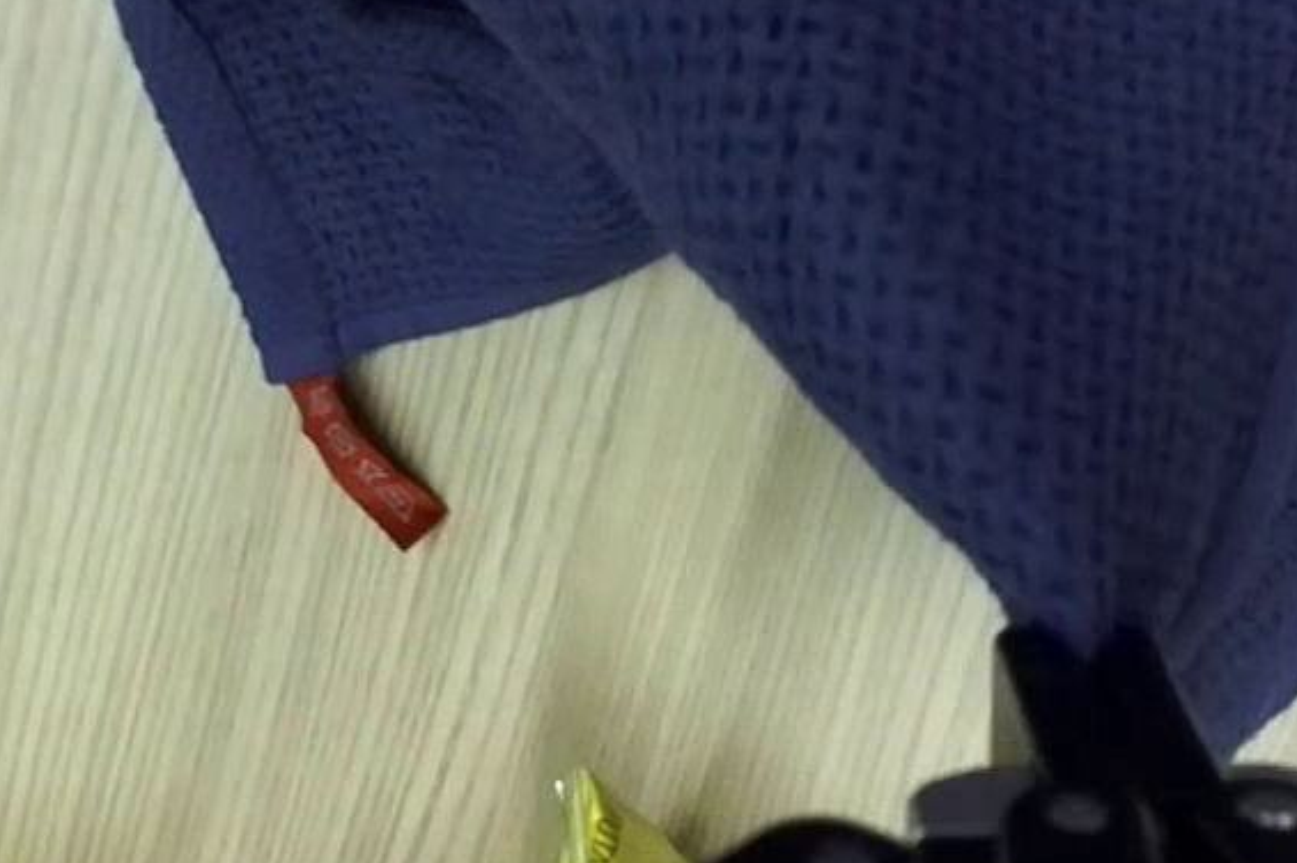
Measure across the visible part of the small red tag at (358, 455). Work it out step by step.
True size ≈ 4.0 cm
Edge pixels: (296, 382), (425, 534)
Size in pixels = √((425 - 296)² + (534 - 382)²) = 199 px
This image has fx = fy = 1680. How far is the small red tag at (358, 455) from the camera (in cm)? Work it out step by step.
Distance from the camera = focal length × true size / size in pixels = 1680 × 4.0 / 199 = 33.8 cm
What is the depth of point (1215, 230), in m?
0.172
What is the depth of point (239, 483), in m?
0.357
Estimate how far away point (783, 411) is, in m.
0.342
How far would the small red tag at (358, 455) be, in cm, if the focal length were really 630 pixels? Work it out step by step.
Distance from the camera = focal length × true size / size in pixels = 630 × 4.0 / 199 = 12.7 cm
